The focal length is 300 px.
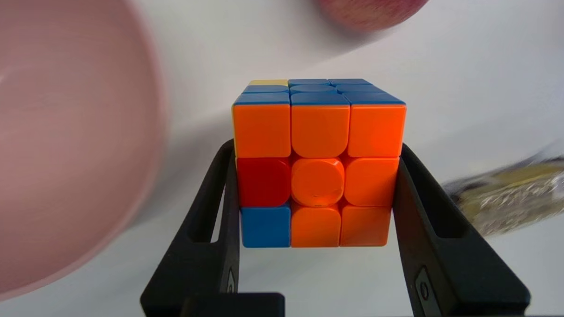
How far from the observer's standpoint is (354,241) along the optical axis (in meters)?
0.124

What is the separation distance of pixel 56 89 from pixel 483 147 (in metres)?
0.299

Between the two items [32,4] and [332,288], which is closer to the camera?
[32,4]

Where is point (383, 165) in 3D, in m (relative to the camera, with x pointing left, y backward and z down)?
(-0.038, -0.110, 0.002)

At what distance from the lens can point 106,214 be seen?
0.158 meters

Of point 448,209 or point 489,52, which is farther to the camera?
point 489,52

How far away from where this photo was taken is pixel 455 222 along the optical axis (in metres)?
0.089

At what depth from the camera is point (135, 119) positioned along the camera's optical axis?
0.177 metres

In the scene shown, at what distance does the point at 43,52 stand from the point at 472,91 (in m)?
0.287

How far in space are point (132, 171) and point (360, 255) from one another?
0.167 meters

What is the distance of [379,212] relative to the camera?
0.118 metres

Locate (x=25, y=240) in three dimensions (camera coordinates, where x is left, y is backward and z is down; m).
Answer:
(0.130, -0.156, 0.042)

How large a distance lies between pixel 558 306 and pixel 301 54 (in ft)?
1.054

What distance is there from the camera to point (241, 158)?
0.111m

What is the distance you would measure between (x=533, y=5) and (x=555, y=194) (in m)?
0.151

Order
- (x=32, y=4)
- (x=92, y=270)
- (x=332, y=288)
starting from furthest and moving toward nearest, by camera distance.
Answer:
1. (x=332, y=288)
2. (x=92, y=270)
3. (x=32, y=4)

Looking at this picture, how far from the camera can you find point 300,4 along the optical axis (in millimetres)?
201

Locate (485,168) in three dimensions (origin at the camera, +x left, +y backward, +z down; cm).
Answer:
(-16.6, -23.8, 0.8)

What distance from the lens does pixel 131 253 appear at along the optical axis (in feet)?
0.645

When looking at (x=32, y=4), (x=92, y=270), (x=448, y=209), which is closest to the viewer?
(x=448, y=209)

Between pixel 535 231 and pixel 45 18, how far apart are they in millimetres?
382

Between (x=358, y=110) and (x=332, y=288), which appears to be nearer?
(x=358, y=110)

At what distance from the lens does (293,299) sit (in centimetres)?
21.9
